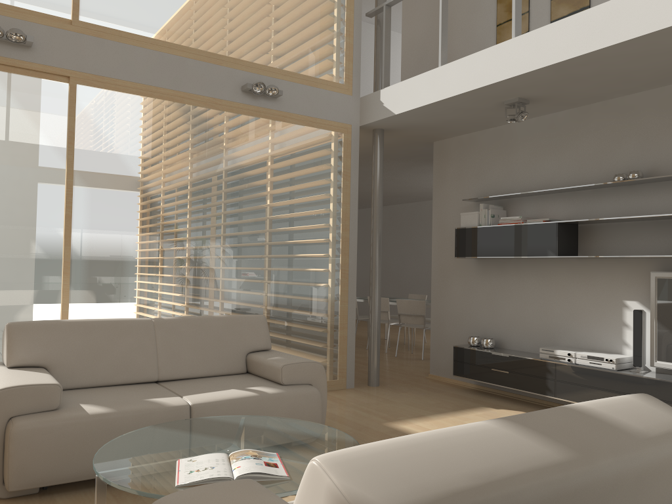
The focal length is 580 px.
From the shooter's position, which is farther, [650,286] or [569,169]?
[569,169]

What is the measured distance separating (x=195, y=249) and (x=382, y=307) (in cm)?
418

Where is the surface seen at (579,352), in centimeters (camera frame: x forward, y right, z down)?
(484, 203, 84)

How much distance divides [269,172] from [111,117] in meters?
1.46

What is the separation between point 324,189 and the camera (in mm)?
5790

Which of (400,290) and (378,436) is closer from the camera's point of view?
(378,436)

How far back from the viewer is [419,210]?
1245cm

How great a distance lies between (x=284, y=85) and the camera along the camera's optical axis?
5.55m

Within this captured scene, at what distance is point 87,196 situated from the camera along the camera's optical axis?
4.54 m

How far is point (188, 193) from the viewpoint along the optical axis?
16.4 feet

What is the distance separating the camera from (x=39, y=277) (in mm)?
4365

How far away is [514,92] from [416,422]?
2812 millimetres

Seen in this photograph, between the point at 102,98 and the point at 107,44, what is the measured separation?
43cm

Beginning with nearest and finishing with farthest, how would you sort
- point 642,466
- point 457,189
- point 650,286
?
point 642,466
point 650,286
point 457,189

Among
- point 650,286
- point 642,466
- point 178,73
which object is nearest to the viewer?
point 642,466

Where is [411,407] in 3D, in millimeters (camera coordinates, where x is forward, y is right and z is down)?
(5141, 664, 1377)

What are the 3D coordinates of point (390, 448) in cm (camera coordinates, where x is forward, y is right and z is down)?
(119, 11, 40)

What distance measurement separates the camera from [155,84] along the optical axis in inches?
191

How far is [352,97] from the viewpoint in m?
5.99

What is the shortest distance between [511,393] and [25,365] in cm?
424

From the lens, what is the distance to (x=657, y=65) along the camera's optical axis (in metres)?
4.13

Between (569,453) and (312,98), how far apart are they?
487cm

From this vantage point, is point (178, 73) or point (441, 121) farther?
point (441, 121)
